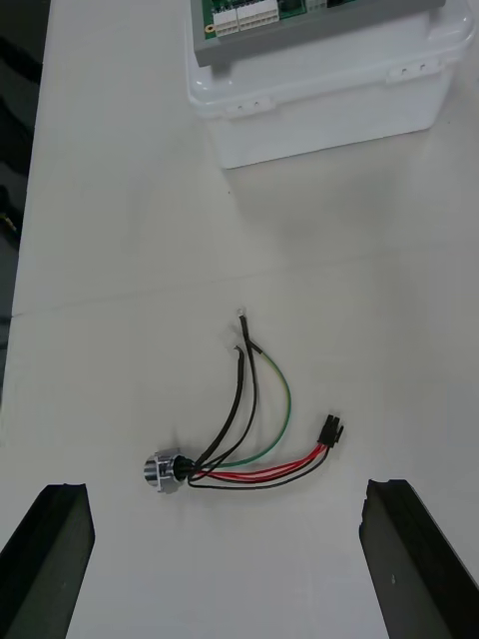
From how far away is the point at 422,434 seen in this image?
0.321m

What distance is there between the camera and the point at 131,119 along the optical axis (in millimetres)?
516

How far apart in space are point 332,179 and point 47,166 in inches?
14.55

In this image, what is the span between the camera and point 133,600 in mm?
318

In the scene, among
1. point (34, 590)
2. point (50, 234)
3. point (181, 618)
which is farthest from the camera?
point (50, 234)

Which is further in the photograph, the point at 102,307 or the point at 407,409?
the point at 102,307

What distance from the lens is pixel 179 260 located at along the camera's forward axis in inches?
16.72

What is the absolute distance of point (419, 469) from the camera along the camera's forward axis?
31.2 cm

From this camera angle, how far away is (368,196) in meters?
0.408

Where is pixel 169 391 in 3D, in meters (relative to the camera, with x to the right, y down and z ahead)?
(-0.064, 0.071, 0.375)

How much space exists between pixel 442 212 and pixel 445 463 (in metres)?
0.238

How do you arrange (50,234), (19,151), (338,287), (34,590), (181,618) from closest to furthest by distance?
(34,590)
(181,618)
(338,287)
(50,234)
(19,151)

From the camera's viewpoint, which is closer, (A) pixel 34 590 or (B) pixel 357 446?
(A) pixel 34 590

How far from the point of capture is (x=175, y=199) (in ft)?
1.493

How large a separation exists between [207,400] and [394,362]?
172 millimetres

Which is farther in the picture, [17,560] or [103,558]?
[103,558]

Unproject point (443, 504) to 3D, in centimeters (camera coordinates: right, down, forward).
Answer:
(16.1, 14.5, 30.1)

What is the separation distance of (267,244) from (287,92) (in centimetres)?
14.0

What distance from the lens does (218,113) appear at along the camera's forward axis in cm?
36.1

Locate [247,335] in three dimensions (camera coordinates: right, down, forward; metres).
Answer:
(0.011, 0.017, 0.378)

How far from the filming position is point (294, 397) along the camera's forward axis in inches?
13.80

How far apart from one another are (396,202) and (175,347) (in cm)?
27.0

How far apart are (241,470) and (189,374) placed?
10.0 cm
